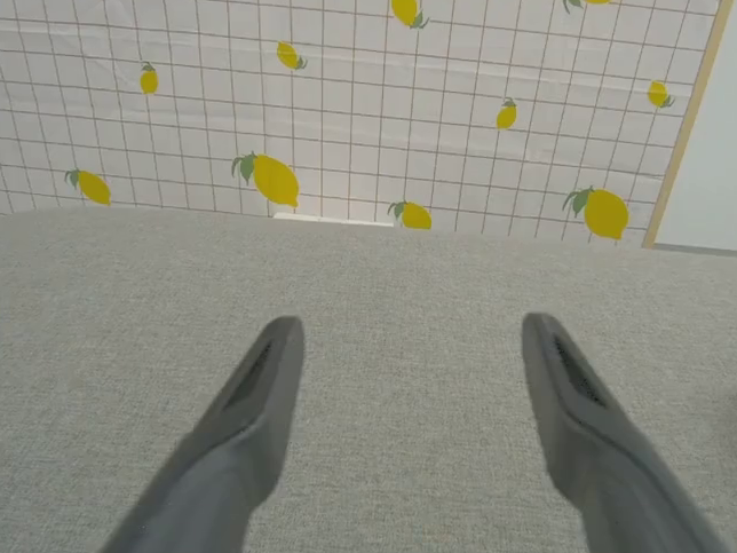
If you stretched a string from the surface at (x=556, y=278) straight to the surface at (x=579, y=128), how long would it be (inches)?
23.5 inches.
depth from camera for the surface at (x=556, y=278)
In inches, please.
16.3 inches.
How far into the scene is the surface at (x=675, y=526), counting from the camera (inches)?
2.5 inches.
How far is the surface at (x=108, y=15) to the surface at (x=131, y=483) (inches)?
34.9 inches.
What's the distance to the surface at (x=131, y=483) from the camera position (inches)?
9.6 inches.
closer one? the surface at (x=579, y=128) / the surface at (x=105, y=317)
The surface at (x=105, y=317).
